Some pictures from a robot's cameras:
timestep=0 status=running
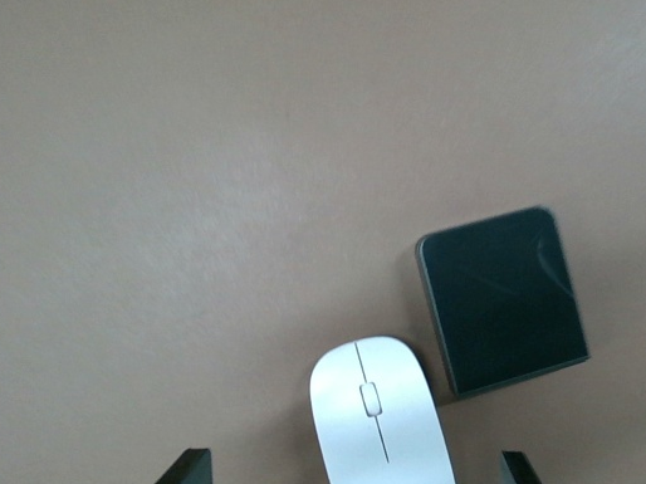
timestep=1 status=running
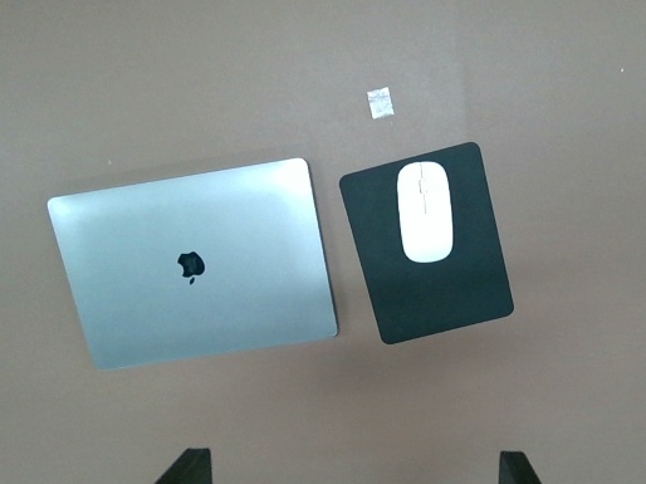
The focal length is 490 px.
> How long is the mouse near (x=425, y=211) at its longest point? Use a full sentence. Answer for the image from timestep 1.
The longest measurement of the mouse near (x=425, y=211) is around 4.4 inches.
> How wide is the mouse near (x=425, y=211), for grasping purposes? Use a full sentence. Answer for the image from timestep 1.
Edge to edge, the mouse near (x=425, y=211) spans 2.4 inches.
